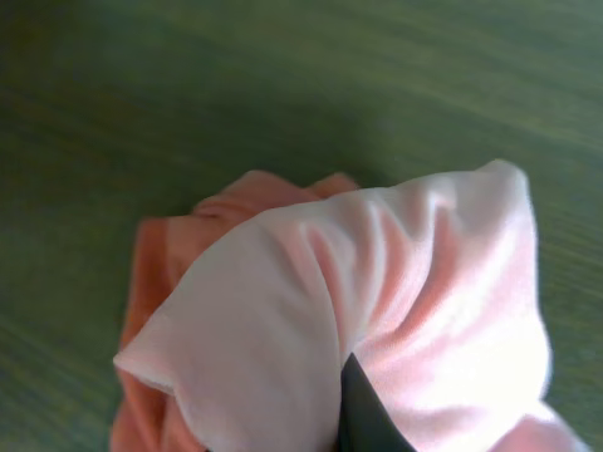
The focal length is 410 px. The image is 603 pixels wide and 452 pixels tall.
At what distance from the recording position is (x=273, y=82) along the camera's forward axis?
291 mm

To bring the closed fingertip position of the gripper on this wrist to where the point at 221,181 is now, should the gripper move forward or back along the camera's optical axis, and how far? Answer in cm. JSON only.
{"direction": "forward", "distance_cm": 16.9}

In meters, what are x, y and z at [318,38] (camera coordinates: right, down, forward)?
(0.013, -0.141, 0.305)

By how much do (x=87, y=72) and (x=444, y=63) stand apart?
258 millimetres

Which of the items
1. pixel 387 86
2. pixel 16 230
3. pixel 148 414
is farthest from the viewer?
pixel 387 86

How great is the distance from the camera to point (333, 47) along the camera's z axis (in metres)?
0.30

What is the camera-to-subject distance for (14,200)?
0.26m

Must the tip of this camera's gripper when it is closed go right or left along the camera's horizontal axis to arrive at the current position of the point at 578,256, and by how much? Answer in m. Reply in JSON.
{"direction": "right", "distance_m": 0.172}

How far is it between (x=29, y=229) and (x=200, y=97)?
13.7 cm

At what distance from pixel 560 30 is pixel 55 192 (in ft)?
1.26

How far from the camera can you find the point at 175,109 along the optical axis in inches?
11.14

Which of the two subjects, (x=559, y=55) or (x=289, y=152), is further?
(x=559, y=55)

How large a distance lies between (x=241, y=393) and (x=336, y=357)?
20 millimetres

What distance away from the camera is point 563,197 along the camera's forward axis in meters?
0.26

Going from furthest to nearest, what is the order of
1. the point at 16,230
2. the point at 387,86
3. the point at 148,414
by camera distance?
1. the point at 387,86
2. the point at 16,230
3. the point at 148,414

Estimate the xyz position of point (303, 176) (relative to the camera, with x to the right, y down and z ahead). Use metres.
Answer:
(0.002, -0.032, 0.266)

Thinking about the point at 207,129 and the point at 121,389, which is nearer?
the point at 121,389

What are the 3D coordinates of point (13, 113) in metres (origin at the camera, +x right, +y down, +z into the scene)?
(-0.196, -0.077, 0.282)

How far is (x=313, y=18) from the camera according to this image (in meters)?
0.31

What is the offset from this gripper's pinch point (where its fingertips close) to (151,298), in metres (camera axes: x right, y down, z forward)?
(-0.087, 0.007, 0.138)

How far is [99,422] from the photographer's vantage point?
21.7 cm

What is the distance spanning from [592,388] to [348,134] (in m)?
0.21

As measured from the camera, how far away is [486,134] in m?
0.28

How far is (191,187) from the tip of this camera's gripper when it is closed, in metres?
0.19

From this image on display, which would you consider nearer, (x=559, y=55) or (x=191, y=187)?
(x=191, y=187)

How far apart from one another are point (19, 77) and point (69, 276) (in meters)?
0.16

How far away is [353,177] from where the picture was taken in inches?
10.47
